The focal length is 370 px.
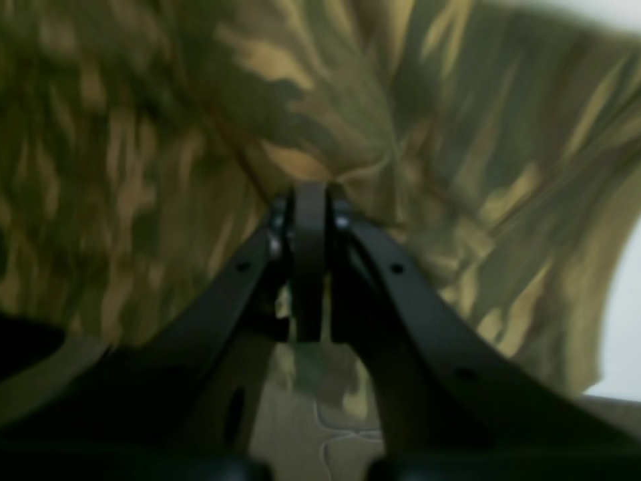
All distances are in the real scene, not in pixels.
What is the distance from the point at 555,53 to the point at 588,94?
0.025 metres

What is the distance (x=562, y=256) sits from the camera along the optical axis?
189 millimetres

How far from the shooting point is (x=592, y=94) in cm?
17.2

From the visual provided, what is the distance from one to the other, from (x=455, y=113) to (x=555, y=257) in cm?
9.1

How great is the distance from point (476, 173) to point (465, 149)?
0.013m

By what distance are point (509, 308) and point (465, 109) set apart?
0.106m

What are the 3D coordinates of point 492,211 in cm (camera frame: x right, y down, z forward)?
(9.0, -1.5, 19.1)

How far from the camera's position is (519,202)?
18.9 centimetres

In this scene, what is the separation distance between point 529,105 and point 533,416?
0.574 ft

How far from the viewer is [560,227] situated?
0.616 ft

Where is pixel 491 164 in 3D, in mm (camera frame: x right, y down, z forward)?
(87, -39, 186)

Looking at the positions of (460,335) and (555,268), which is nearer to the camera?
(460,335)

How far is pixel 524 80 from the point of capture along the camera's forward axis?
0.582 ft

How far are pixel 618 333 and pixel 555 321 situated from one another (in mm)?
33

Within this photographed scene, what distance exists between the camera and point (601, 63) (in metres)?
0.168

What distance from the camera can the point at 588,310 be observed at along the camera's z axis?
0.194m

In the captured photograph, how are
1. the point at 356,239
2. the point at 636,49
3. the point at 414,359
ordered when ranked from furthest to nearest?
1. the point at 636,49
2. the point at 356,239
3. the point at 414,359

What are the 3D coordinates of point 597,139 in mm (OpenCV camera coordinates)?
(134, -48, 176)

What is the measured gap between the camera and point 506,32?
17.3cm

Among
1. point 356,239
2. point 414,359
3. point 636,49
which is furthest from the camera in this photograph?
point 636,49

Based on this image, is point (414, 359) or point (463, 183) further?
point (463, 183)

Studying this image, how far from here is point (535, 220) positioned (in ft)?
0.623

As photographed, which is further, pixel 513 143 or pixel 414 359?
pixel 513 143
